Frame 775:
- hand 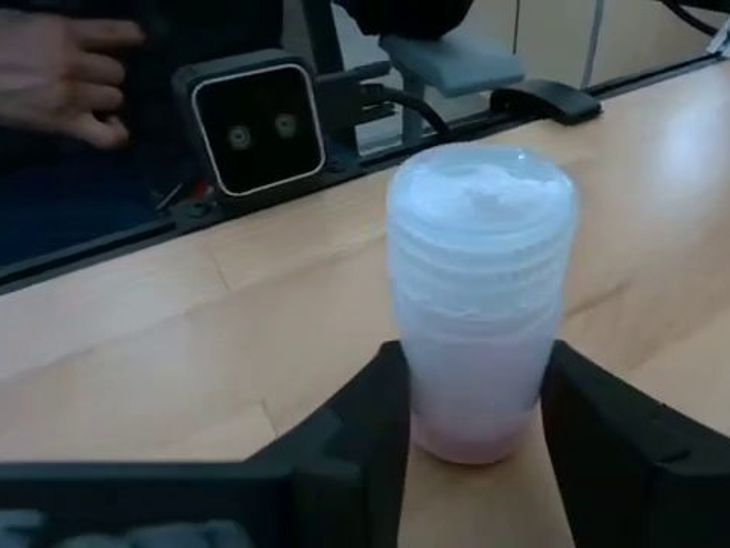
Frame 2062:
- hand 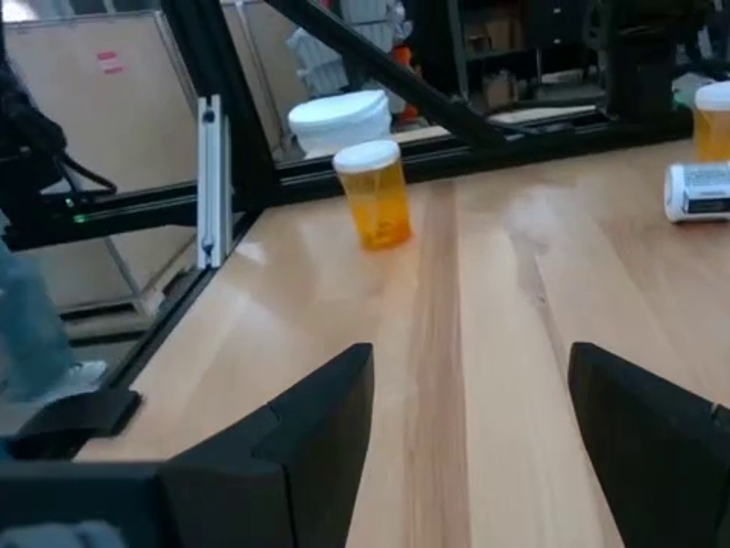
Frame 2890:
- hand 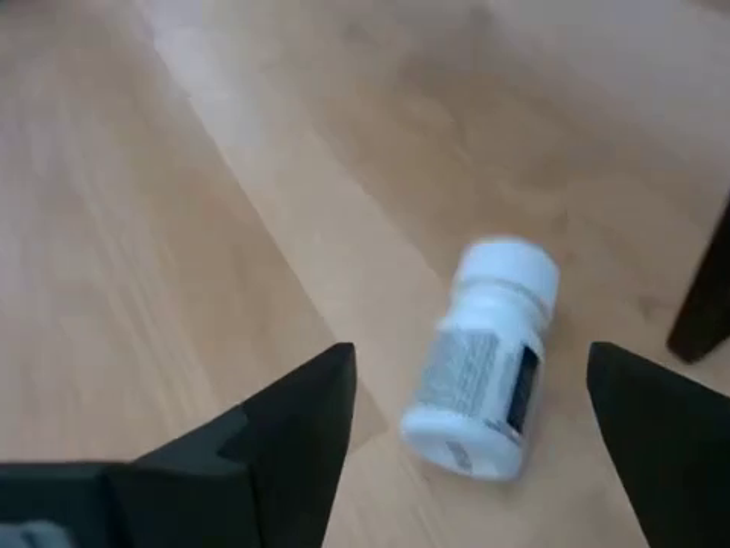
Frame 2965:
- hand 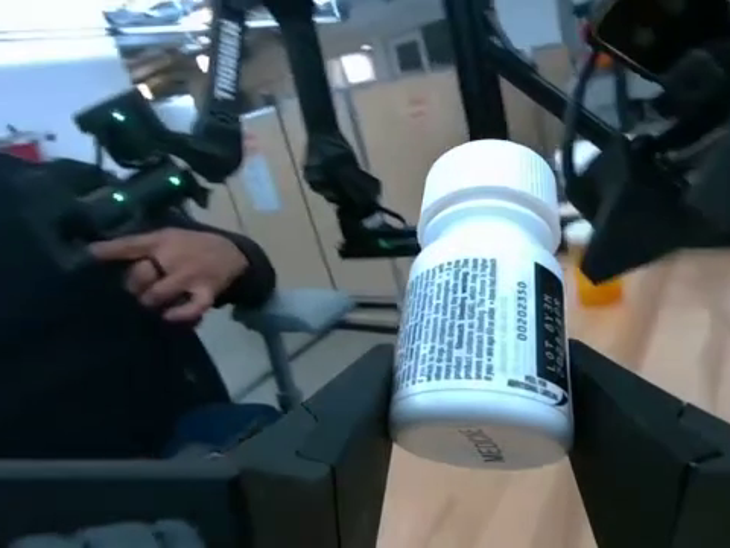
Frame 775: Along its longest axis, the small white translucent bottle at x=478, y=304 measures 2.6 inches.
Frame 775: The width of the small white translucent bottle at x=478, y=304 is 1.2 inches.
